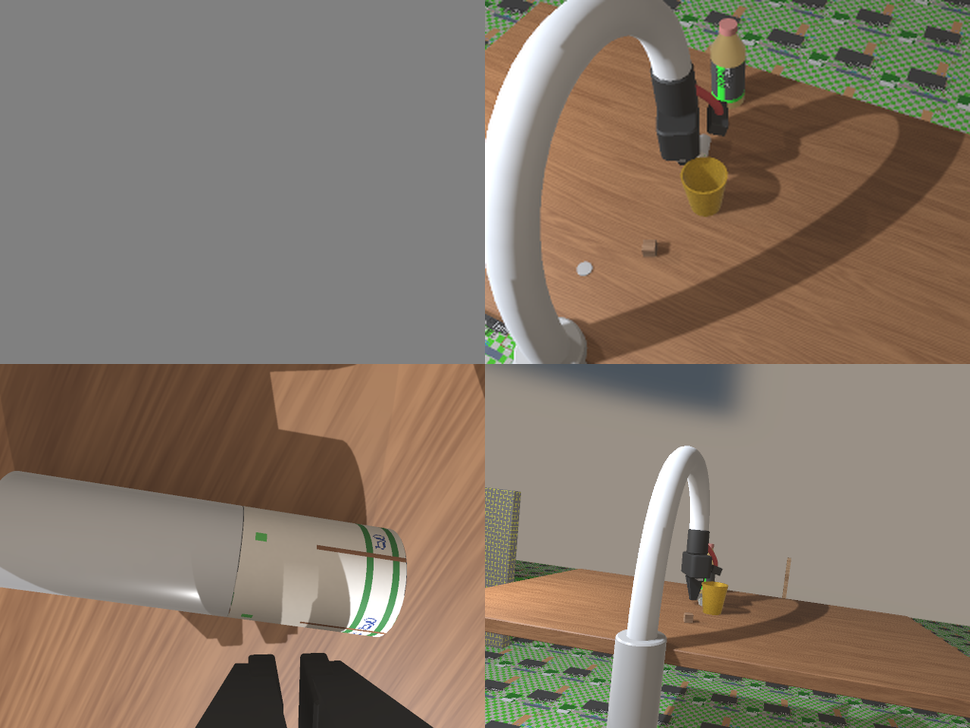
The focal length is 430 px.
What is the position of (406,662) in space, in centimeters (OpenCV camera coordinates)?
(3.9, 2.7, 10.0)

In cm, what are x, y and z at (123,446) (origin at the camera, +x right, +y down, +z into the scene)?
(-2.3, -1.9, 8.4)

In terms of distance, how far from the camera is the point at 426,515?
0.297 ft

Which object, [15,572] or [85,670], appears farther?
[85,670]

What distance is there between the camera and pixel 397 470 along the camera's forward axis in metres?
0.09

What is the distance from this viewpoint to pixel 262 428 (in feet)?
0.28

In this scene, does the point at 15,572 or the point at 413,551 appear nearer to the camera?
the point at 15,572

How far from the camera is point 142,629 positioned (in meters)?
0.10

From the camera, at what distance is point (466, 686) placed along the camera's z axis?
0.10 m

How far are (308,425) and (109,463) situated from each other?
40 millimetres

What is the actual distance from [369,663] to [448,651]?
0.02m

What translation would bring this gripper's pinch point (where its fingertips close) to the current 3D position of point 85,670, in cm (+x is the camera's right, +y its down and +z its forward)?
(-4.5, -0.2, 1.1)

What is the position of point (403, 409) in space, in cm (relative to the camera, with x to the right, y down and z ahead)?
(3.2, -2.7, 8.4)

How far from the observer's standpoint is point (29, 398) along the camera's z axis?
8.1cm

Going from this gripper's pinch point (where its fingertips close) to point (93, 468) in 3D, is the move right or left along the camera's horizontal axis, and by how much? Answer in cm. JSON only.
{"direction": "left", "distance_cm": 3.9}

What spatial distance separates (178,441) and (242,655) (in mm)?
49

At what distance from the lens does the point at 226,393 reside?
0.269 ft

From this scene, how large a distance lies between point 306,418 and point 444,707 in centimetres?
7.7

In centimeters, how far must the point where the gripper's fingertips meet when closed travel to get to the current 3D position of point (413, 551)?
4.1

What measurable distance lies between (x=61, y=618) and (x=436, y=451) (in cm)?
8.7

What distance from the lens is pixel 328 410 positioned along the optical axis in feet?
0.27

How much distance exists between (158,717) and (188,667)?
0.01 metres

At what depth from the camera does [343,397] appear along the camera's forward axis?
8.3cm
